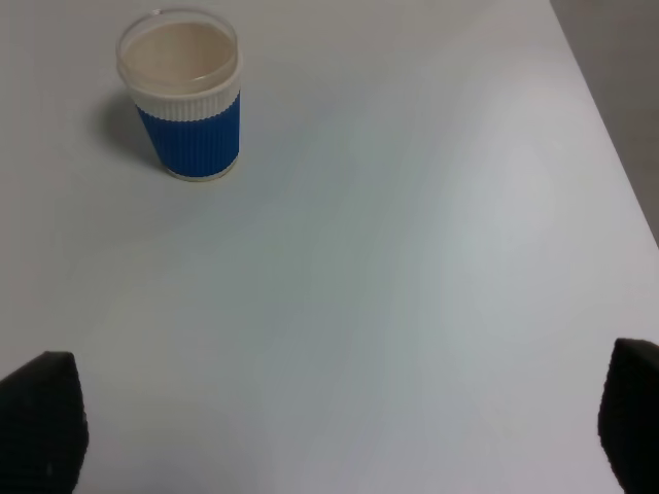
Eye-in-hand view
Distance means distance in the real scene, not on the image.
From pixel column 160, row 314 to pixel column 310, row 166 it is 6.5 inches.
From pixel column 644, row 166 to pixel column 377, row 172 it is 25.9 inches.
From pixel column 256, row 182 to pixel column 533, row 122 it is 9.5 inches.
